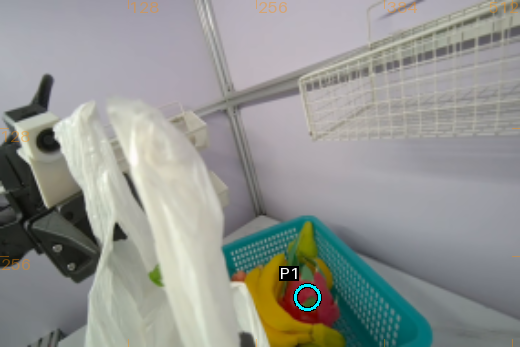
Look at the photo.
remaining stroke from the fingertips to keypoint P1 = 209 mm.
